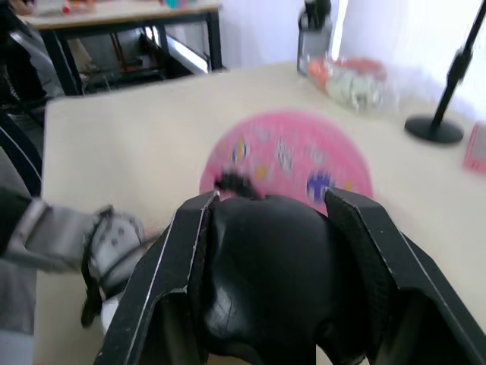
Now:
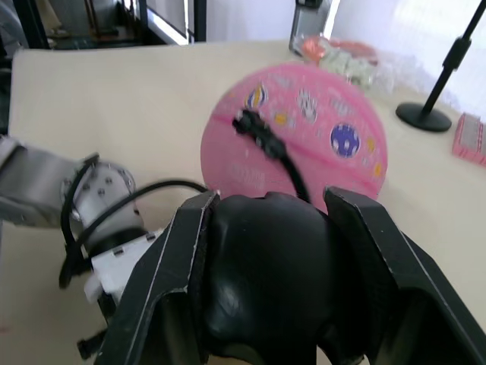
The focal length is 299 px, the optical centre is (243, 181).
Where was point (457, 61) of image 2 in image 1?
[461, 74]
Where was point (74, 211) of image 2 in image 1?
[92, 259]
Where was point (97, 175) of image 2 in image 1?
[111, 226]
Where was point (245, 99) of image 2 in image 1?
[230, 154]
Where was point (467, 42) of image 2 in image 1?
[468, 56]
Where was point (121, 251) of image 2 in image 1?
hidden
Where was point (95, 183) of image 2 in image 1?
[109, 234]
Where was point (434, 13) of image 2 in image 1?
[439, 22]
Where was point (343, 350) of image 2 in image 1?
on the gripper
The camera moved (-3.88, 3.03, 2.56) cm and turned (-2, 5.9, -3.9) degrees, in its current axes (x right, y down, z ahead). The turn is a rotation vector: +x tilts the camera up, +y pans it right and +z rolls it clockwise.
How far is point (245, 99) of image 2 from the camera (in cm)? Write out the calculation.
Match in image 1: (230, 154)
Lens distortion: small
With the camera's turn undone = (230, 154) rotated by (2, -5.9, 3.9) degrees = (201, 141)
Disparity in x = 201 - 245 = -44 px
Pixels from centre = 201 - 243 = -42 px
Depth = (focal length · move right - pixels from centre · move ahead) / disparity = (299 · (-3.88) - (-42) · 2.56) / (-44) = (-1160.12 - (-107.52)) / (-44) = -1052.6 / (-44) = 23.9 cm
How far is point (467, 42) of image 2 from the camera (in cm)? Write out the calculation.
Match in image 1: (468, 56)
Lens distortion: small
With the camera's turn undone = (468, 56) rotated by (2, -5.9, 3.9) degrees = (433, 67)
Disparity in x = 433 - 467 = -34 px
Pixels from centre = 433 - 243 = 190 px
Depth = (focal length · move right - pixels from centre · move ahead) / disparity = (299 · (-3.88) - 190 · 2.56) / (-34) = (-1160.12 - 486.4) / (-34) = -1646.52 / (-34) = 48.4 cm
